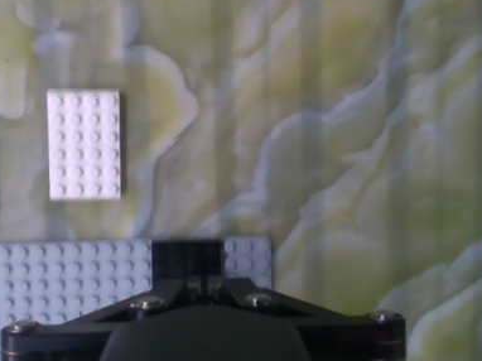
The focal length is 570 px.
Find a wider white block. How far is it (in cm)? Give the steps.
Pixel: (82, 109)
Endpoints: (83, 89), (85, 198)
Size in the image = sqrt((85 - 83)**2 + (198 - 89)**2) = 109 px
Physical size ~ 4.9 cm
Depth = focal length * physical size / size in the image = 570 * 4.9 / 109 = 25.6 cm
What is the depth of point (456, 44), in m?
0.259
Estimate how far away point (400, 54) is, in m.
0.259
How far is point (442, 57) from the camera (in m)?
0.259
